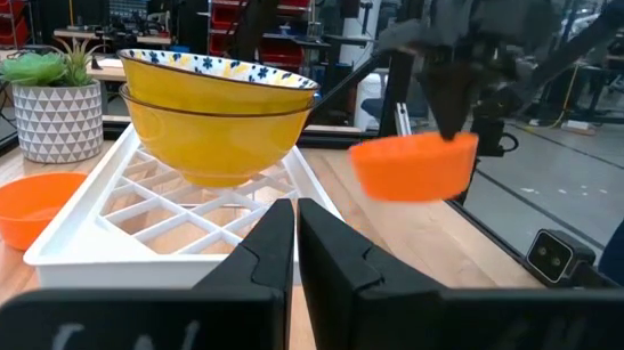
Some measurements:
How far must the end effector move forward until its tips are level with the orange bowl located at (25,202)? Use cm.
Around 28.8 cm forward.
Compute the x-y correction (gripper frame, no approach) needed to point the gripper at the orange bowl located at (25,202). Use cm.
Go 29.1 cm left and 14.4 cm down.
